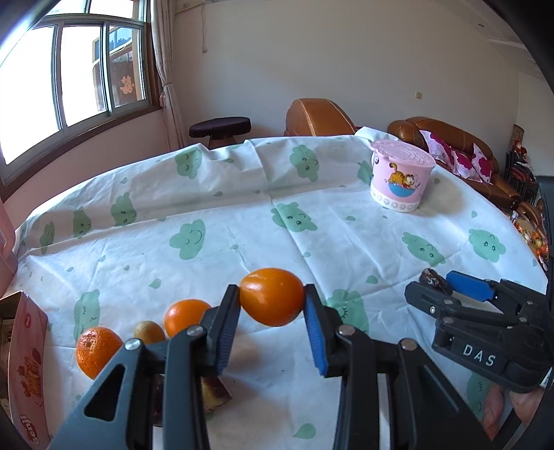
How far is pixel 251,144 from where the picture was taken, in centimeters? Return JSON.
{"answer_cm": 32.0}
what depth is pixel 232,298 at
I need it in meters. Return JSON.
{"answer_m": 0.105}
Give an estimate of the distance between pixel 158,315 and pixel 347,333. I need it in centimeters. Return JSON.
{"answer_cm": 15.6}
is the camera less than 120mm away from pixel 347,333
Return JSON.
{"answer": true}
